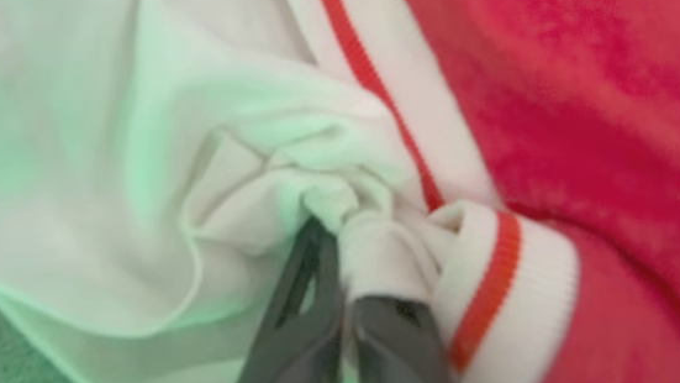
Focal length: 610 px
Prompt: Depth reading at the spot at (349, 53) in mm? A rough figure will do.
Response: 104 millimetres.

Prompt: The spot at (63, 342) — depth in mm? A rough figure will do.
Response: 99 millimetres.

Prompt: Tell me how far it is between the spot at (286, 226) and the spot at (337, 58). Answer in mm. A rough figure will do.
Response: 29 millimetres.

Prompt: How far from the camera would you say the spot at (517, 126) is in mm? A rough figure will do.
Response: 112 millimetres.

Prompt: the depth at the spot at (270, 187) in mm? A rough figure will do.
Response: 98 millimetres.

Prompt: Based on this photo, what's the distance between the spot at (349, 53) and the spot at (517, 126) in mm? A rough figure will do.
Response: 34 millimetres.

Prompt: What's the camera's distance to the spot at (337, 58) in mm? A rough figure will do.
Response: 102 millimetres.

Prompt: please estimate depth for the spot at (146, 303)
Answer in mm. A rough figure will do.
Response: 99 millimetres.

